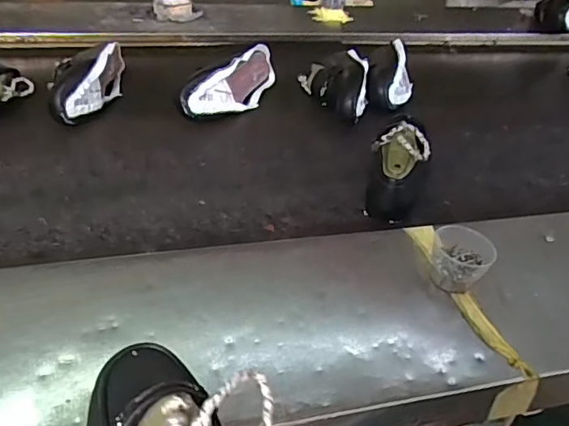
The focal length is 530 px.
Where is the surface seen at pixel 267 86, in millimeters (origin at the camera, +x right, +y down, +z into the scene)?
(-33, -240, 999)

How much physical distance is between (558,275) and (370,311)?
0.278 m

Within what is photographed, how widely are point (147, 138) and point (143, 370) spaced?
504mm

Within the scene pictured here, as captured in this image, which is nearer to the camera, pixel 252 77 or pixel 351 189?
pixel 351 189

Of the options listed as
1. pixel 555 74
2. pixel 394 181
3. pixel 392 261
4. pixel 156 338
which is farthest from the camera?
pixel 555 74

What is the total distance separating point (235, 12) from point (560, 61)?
801 mm

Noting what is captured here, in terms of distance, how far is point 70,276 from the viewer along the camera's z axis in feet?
1.723

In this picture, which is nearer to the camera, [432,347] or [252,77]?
[432,347]

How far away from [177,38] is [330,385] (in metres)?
0.887

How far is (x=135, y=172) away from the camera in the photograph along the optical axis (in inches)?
30.01

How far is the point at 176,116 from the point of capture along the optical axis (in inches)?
35.48

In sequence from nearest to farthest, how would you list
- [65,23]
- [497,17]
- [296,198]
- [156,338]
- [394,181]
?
[156,338], [394,181], [296,198], [65,23], [497,17]

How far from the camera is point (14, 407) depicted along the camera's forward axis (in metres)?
0.414

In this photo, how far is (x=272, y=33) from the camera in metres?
1.244

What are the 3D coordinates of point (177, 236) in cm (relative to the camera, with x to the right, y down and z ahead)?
(-13.3, 3.0, 65.4)

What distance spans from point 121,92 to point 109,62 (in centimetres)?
6.2

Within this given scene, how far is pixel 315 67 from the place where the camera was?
1036mm

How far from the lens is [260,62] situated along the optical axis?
0.991 metres

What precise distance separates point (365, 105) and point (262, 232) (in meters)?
0.371

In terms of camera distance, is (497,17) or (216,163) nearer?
(216,163)

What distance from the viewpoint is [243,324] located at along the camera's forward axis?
504 mm

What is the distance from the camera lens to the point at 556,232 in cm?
66.2

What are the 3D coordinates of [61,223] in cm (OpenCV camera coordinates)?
(-27.8, 1.3, 65.9)
